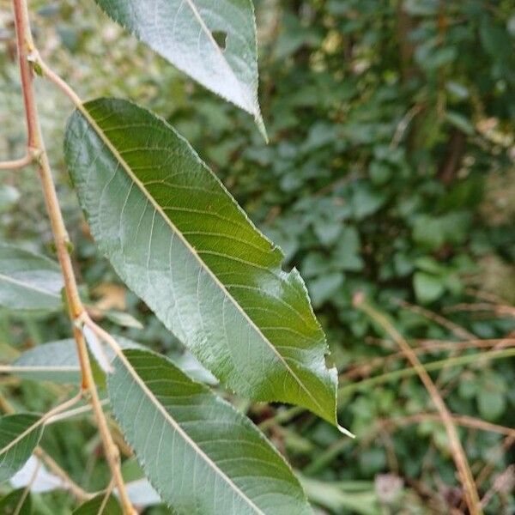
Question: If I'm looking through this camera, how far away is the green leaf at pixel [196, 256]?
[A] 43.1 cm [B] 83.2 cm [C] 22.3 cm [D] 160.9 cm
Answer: C

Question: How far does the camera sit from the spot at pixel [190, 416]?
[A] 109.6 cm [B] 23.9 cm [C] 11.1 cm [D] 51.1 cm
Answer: B

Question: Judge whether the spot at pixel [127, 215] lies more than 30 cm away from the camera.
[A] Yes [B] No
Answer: B

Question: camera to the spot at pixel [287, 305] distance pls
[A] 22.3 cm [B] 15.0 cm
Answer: A

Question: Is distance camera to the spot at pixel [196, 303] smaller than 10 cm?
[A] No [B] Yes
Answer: A

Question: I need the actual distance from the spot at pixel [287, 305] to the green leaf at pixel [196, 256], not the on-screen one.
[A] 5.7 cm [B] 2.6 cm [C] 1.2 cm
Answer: B

